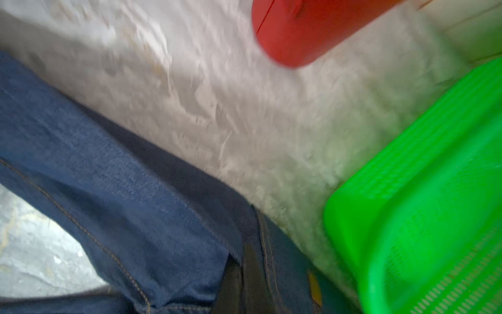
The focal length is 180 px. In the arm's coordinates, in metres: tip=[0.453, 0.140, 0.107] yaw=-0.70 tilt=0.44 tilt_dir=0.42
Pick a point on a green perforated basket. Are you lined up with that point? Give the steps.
Green perforated basket: at (380, 213)
Going straight down, the gripper lands at: (225, 203)
Gap right in the picture ≈ 0.103 m
Gap up in the picture ≈ 0.011 m, after correcting for the viewing angle (in raw pixels, the point is below the landing spot)
Picture right, in the arm's axes = (cos(yaw), sin(yaw)) = (cos(-0.70), sin(-0.70)) = (0.765, -0.644)
Picture up, in the arm's axes = (-sin(yaw), cos(yaw)) = (0.644, 0.765)
Move = gap right · picture right + gap up · picture up = 0.103 · (0.765, -0.644) + 0.011 · (0.644, 0.765) = (0.086, -0.058) m
Goal = tip + move = (0.453, 0.140) + (0.086, -0.058) = (0.539, 0.082) m
Distance to move = √(0.086² + (-0.058)²) = 0.104 m
Lined up (within 0.02 m)? 0.104 ≥ 0.02, so no
